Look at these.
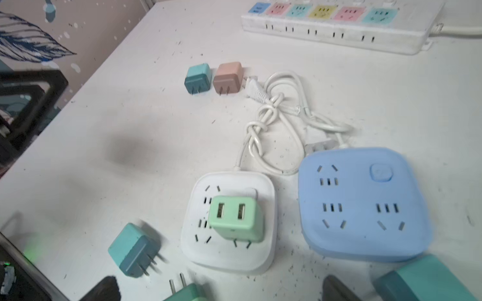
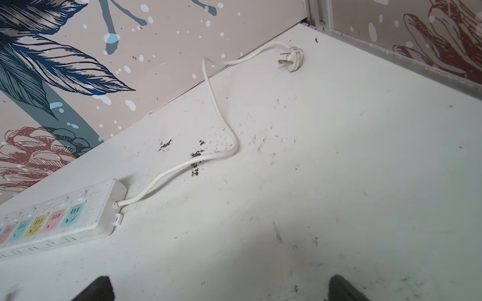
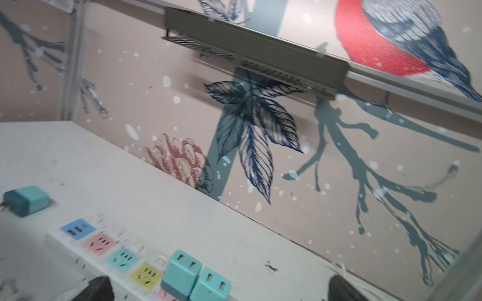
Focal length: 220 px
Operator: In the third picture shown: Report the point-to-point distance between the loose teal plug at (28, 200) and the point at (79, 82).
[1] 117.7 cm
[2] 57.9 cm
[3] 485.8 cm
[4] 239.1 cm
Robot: 2
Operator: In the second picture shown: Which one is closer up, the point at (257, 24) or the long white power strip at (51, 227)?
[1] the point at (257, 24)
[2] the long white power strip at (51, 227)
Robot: 2
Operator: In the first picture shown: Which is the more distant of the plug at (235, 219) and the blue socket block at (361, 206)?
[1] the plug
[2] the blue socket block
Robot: 2
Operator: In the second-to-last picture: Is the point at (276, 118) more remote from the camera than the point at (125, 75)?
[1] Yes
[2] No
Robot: 2
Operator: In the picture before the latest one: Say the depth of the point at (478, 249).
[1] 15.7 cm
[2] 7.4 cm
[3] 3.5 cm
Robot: 1
